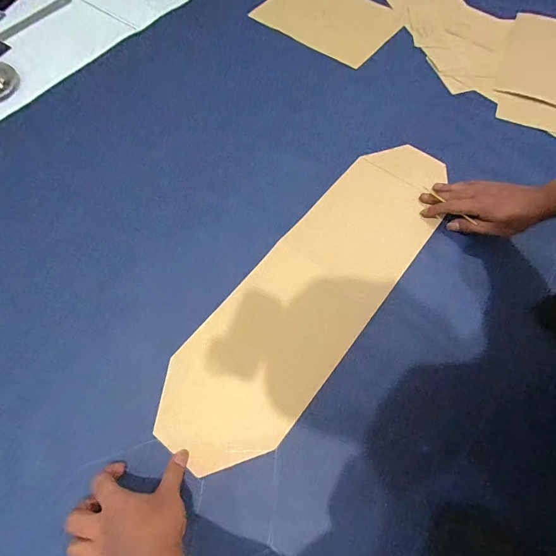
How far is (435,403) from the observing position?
478 mm

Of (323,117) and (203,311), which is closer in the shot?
(323,117)

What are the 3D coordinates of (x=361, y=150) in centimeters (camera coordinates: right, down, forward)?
(17.9, -27.4, 78.6)

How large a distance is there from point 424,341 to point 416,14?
747mm

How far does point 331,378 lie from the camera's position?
0.492 meters

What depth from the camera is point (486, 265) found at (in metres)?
0.569

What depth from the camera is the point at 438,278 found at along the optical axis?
1.825ft

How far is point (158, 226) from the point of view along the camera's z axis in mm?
877

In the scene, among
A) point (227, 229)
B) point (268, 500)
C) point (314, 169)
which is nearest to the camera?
point (268, 500)

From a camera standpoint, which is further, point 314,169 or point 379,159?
point 314,169

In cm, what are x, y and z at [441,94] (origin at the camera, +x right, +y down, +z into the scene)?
(32.9, -36.9, 73.4)

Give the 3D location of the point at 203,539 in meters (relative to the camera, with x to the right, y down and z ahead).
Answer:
(-0.083, 0.290, 0.406)

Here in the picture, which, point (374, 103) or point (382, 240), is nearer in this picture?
point (382, 240)

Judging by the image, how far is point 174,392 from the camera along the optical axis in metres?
0.469

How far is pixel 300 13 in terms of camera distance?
86.9 cm

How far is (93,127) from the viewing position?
0.790 m

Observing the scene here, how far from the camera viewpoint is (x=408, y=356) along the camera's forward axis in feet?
1.656

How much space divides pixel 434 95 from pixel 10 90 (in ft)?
2.715

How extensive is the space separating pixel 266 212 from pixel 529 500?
720mm

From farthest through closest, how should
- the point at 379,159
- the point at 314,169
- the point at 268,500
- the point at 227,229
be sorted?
the point at 227,229 > the point at 314,169 > the point at 379,159 > the point at 268,500

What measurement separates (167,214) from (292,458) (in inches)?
25.11

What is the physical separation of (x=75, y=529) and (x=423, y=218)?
0.606 meters

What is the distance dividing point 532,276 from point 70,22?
3.482 feet
